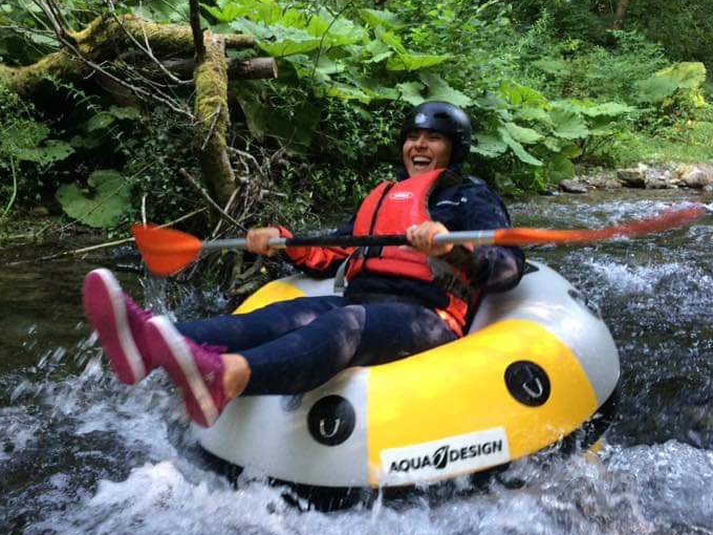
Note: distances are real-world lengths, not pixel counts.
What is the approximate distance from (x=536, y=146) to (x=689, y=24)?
896 centimetres

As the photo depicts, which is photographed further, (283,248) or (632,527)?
(283,248)

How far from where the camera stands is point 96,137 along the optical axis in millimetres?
5022

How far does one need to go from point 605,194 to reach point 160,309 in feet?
17.9

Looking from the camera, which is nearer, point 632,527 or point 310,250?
point 632,527

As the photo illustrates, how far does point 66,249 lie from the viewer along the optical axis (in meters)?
4.56

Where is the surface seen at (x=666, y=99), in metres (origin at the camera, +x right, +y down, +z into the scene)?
(4.90, -2.65, 11.36)

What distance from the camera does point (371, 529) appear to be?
1.89m

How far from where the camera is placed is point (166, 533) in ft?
6.21

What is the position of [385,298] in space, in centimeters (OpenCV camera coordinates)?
(10, 11, 243)

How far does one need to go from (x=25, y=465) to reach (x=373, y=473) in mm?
1164

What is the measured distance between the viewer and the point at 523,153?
6.71 metres

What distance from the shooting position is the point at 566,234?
2.17 meters

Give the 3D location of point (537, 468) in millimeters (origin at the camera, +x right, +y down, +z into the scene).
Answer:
(537, 598, 2063)

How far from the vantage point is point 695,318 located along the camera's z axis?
365cm

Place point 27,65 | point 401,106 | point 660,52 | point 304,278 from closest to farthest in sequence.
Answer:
point 304,278, point 27,65, point 401,106, point 660,52

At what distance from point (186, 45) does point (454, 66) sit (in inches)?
119

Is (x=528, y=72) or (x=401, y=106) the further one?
(x=528, y=72)

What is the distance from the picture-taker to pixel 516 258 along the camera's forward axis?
239cm

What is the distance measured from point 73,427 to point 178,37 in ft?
9.65

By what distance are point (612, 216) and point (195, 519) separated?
17.2 ft

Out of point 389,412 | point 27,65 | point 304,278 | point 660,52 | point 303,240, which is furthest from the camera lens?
point 660,52

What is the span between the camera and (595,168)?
8.78 metres
